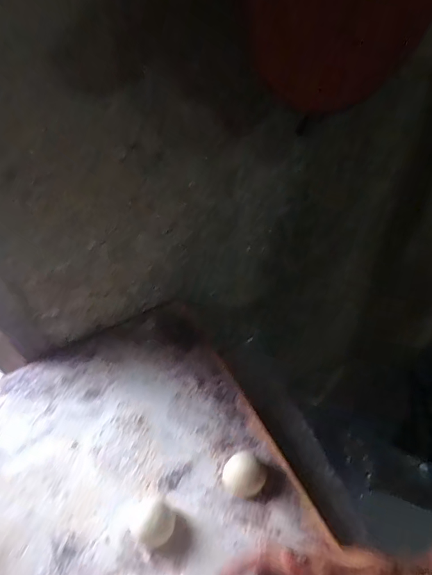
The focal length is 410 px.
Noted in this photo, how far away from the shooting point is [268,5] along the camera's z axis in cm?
30.1

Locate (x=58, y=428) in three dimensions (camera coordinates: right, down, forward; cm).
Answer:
(-19.0, 17.0, 49.7)

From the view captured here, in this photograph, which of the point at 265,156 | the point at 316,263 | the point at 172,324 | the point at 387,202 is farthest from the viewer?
the point at 316,263

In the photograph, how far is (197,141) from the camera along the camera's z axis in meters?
0.495

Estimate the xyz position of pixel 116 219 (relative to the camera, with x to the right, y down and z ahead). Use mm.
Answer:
(-118, -82, 491)

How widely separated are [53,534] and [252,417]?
240mm

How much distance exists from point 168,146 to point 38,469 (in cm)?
39.8

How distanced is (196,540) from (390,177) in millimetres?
573

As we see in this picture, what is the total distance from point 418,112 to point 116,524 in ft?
1.912

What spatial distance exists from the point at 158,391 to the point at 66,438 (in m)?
0.119

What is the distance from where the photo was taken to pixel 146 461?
462mm

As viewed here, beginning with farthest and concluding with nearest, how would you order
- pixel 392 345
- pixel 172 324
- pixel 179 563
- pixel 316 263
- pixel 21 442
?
pixel 392 345 → pixel 316 263 → pixel 172 324 → pixel 21 442 → pixel 179 563

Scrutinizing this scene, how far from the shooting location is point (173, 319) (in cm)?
60.0

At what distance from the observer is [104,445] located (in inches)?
18.89

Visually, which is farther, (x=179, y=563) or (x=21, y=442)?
(x=21, y=442)

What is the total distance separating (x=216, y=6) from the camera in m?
0.342

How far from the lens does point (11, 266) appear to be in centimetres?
46.0

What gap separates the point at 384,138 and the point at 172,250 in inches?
12.88

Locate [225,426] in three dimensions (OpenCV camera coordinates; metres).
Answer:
(0.012, 0.162, 0.479)

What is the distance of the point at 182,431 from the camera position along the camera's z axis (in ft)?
1.574

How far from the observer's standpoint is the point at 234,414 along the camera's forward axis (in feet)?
1.601

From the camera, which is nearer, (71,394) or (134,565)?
(134,565)

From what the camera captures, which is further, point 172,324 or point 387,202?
point 387,202
